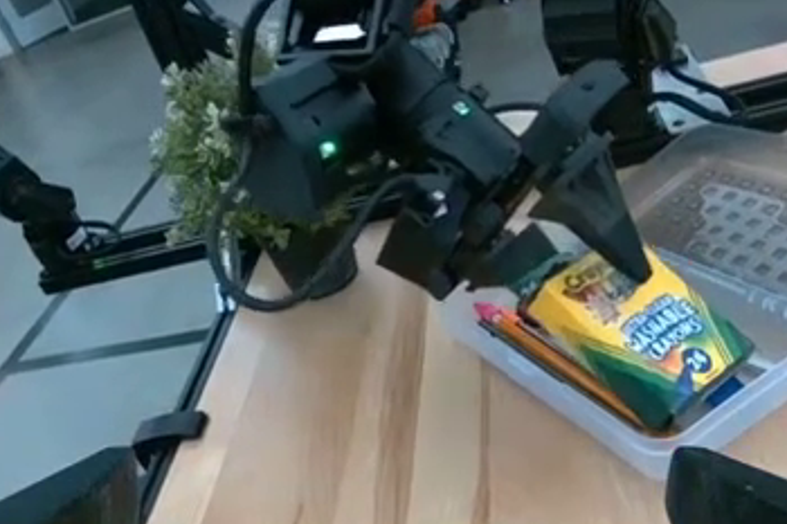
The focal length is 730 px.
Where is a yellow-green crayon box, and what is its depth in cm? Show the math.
Pixel: (639, 333)
Edge pixels: (558, 257), (706, 392)
Span in pixels = √((706 - 558)² + (392 - 257)²) = 200 px
Real span ≈ 11.4 cm
Depth = focal length · real span / span in pixels = 730 · 11.4 / 200 = 41.6 cm
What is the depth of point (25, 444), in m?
2.011
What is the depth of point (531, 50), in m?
3.091
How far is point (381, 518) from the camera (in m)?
0.426
